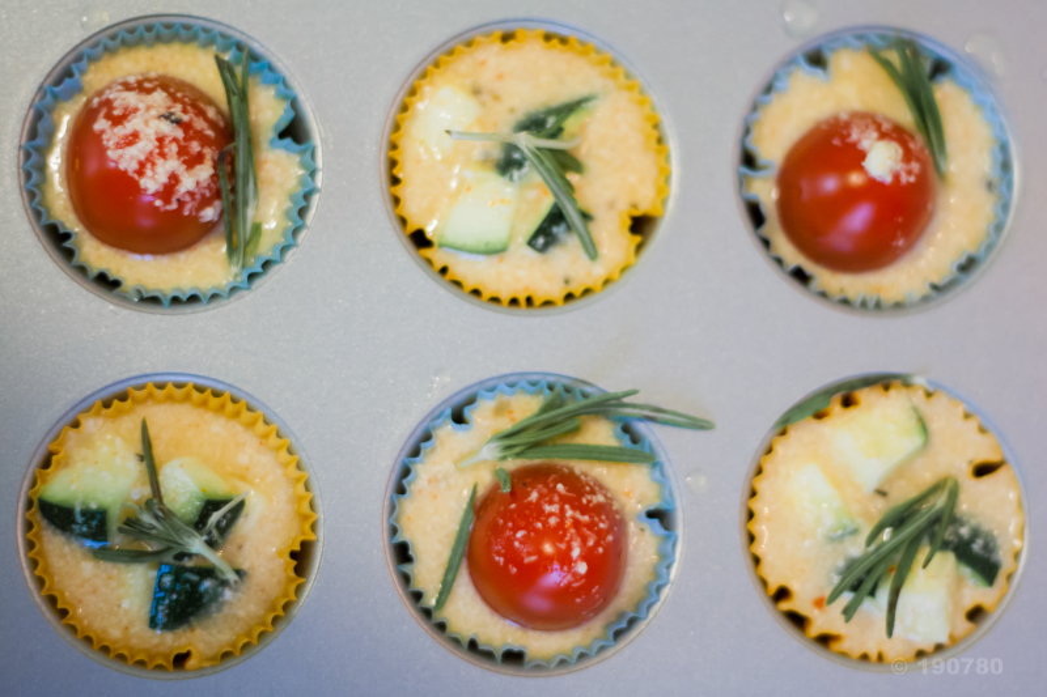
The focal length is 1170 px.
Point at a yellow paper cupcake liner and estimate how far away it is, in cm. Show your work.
Position in the image: (285, 553)
Edge pixels: (115, 658), (230, 399)
Size in pixels = sqrt((230 - 115)^2 + (658 - 399)^2) = 283 px
True size: about 4.7 cm
Distance from the camera = focal length * true size / size in pixels = 1170 * 4.7 / 283 = 19.4 cm
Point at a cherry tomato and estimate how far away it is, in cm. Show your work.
Position in the image: (147, 164)
Edge pixels: (143, 253), (152, 75)
Size in pixels = sqrt((152 - 143)^2 + (253 - 75)^2) = 178 px
True size: about 2.8 cm
Distance from the camera = focal length * true size / size in pixels = 1170 * 2.8 / 178 = 18.4 cm
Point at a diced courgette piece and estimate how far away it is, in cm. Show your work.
Position in the image: (877, 438)
Edge pixels: (836, 462), (919, 415)
Size in pixels = sqrt((919 - 836)^2 + (462 - 415)^2) = 95 px
True size: about 1.6 cm
Distance from the camera = focal length * true size / size in pixels = 1170 * 1.6 / 95 = 19.7 cm
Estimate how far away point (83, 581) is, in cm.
19.2
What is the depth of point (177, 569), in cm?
19.0
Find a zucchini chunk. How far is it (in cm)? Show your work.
Position in the image: (88, 498)
Edge pixels: (45, 519), (138, 474)
Size in pixels = sqrt((138 - 45)^2 + (519 - 474)^2) = 103 px
True size: about 1.7 cm
Distance from the camera = focal length * true size / size in pixels = 1170 * 1.7 / 103 = 19.3 cm
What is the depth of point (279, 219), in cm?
19.8
